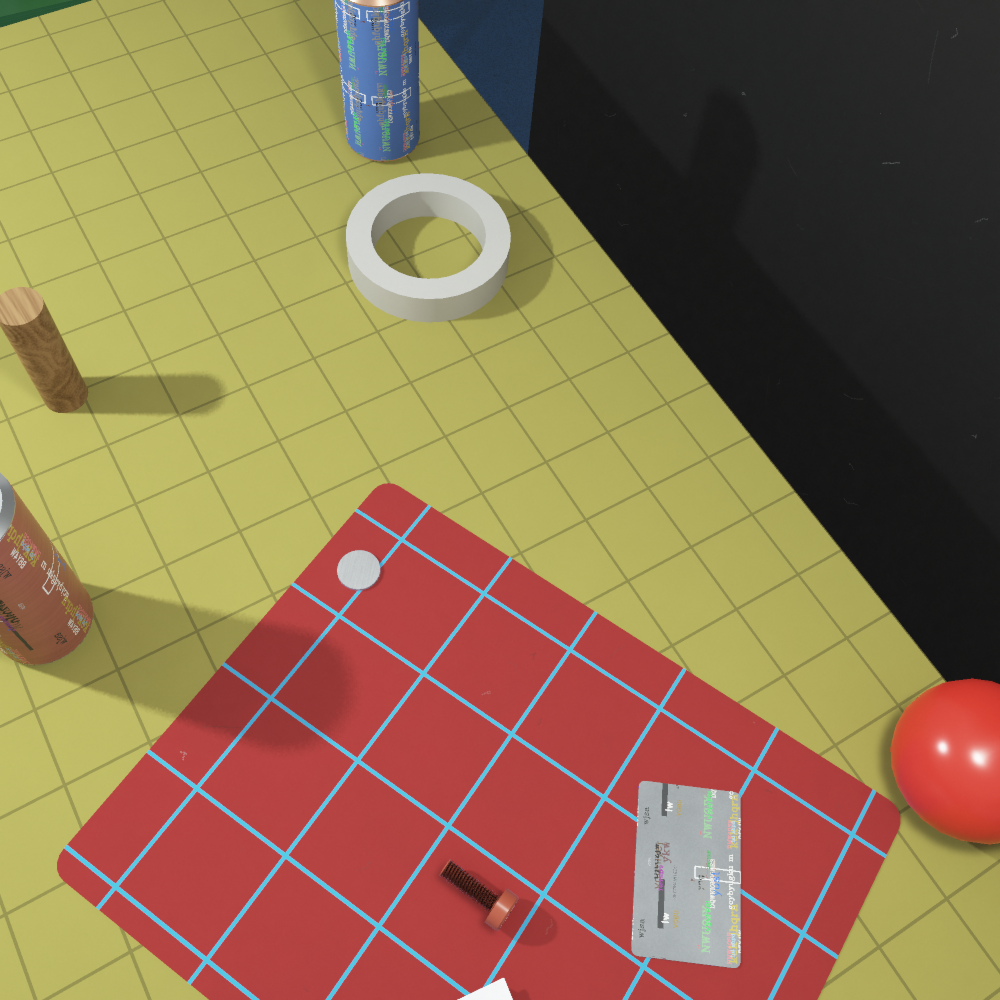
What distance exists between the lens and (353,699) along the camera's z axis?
22.57 inches

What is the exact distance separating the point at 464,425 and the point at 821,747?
28.0cm

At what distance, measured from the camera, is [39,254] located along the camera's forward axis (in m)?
0.705

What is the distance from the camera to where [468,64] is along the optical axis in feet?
7.193

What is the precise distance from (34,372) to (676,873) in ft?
1.477

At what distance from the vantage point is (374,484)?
637mm

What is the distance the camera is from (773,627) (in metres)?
0.608

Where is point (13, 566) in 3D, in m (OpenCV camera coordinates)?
(-0.222, 0.030, 0.485)

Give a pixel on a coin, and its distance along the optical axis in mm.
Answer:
(358, 570), 607 mm

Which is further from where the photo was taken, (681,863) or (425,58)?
(425,58)

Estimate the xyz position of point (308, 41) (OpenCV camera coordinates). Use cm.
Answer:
(-14.8, -35.4, 81.8)

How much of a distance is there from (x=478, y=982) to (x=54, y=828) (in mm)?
225

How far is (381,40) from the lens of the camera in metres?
0.668

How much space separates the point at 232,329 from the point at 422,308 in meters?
0.124

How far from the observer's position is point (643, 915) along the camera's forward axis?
52.9cm

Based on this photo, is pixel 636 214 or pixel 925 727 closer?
pixel 925 727

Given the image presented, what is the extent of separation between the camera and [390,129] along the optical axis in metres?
0.733

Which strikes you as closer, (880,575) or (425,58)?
(425,58)
